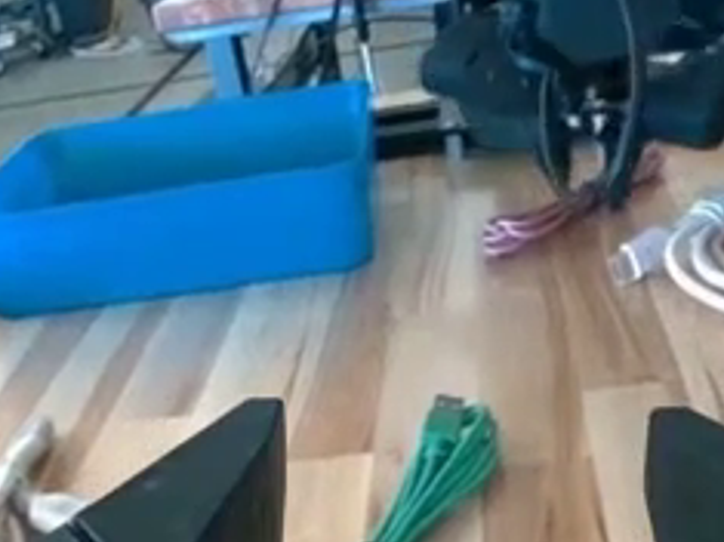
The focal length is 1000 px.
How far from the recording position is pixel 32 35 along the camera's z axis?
479.6cm

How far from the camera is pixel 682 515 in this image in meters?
0.094

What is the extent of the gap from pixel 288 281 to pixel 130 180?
257mm

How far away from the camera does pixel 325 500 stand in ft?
1.299

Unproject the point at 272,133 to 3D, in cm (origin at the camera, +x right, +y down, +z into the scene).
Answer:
(-6.8, -10.5, 77.0)

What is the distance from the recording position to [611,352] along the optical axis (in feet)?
1.474

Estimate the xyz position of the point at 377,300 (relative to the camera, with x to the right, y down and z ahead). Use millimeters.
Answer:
(9, 16, 541)

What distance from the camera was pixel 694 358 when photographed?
431 mm

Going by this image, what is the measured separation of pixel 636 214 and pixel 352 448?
0.832 ft

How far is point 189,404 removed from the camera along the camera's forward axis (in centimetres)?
48.3

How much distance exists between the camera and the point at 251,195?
596 mm

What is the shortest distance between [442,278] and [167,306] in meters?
0.165

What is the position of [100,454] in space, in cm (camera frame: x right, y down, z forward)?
(-12.0, 8.4, 46.0)

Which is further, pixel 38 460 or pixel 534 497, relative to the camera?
pixel 38 460

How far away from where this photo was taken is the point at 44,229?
1.984 feet

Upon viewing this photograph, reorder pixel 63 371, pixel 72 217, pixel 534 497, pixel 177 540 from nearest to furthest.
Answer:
pixel 177 540
pixel 534 497
pixel 63 371
pixel 72 217

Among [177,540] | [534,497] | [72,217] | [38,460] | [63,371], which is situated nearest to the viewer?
[177,540]

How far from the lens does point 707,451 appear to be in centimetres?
9.0

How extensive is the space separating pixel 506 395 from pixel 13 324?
0.325 meters

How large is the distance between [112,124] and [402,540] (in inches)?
20.37

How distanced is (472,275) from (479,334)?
6.4cm

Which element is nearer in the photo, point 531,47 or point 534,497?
point 534,497

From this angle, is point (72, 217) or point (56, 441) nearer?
point (56, 441)
